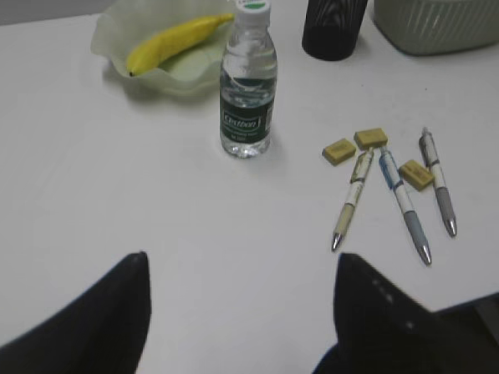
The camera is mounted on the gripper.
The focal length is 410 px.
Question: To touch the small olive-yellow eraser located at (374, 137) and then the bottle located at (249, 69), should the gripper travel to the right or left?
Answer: Left

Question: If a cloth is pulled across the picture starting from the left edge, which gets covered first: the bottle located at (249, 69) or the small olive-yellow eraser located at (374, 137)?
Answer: The bottle

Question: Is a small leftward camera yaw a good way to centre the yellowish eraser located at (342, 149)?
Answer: No

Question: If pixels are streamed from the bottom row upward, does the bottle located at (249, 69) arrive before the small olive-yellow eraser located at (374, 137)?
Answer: No

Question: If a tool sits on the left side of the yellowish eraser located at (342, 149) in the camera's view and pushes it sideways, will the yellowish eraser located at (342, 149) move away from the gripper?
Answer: Yes

